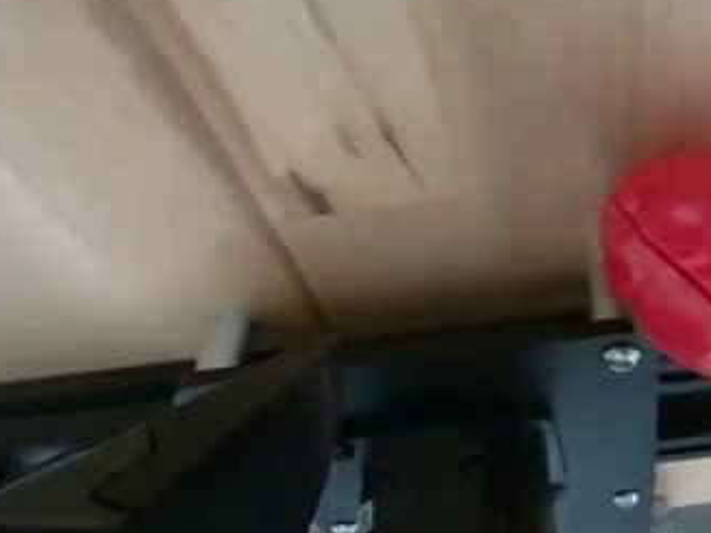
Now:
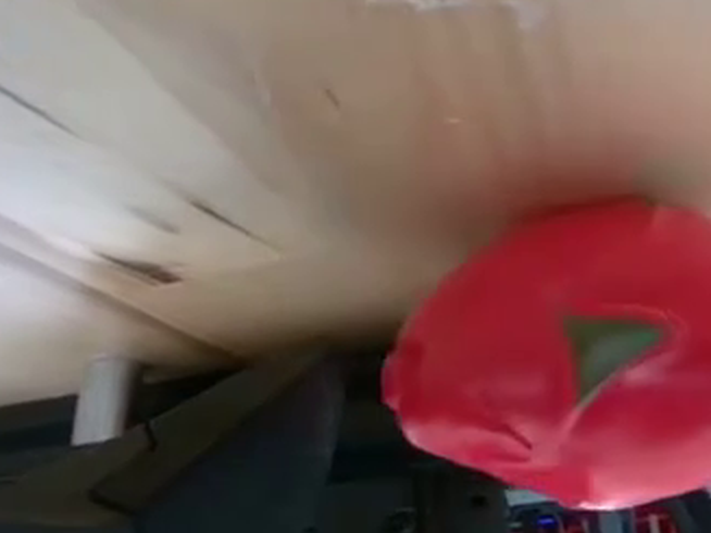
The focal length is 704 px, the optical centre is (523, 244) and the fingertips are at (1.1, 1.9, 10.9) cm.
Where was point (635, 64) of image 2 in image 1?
out of view
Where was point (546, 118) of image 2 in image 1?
[646, 70]
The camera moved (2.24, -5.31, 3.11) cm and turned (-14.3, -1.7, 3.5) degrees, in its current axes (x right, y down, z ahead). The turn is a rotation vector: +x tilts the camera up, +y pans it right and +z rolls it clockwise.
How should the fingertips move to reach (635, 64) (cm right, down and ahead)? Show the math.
In image 1: out of view, so can't triangulate
Depth by eye ~ 8.9 cm
Right of the camera = (x - centre x) * depth / focal length = (635 - 523) * 8.9 / 704 = 1.4 cm
Down from the camera = (y - centre y) * depth / focal length = (64 - 244) * 8.9 / 704 = -2.3 cm
Offset = (right, down, depth) - fingertips = (1.4, -2.3, 8.9) - (1.1, 1.9, 10.9) = (0.3, -4.2, -2.0) cm
Between the fingers? no
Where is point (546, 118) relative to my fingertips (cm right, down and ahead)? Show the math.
In image 1: (646, 70)
Lens distortion: small
Corrected for the turn = (646, 70) rotated by (14.3, 1.7, -3.5) degrees = (664, -144)
Disparity in y = -144 - 118 = -262 px
Pixels from centre = -144 - 244 = -388 px
Depth = (focal length * move down - pixels from centre * move ahead) / disparity = (704 * (-5.31) - (-388) * 3.11) / (-262) = (-3738.24 - (-1206.68)) / (-262) = -2531.56 / (-262) = 9.7 cm
Right of the camera = (x - centre x) * depth / focal length = (546 - 523) * 9.7 / 704 = 0.3 cm
Down from the camera = (y - centre y) * depth / focal length = (118 - 244) * 9.7 / 704 = -1.7 cm
Offset = (right, down, depth) - fingertips = (0.3, -1.7, 9.7) - (1.1, 1.9, 10.9) = (-0.8, -3.6, -1.2) cm
Between the fingers? no
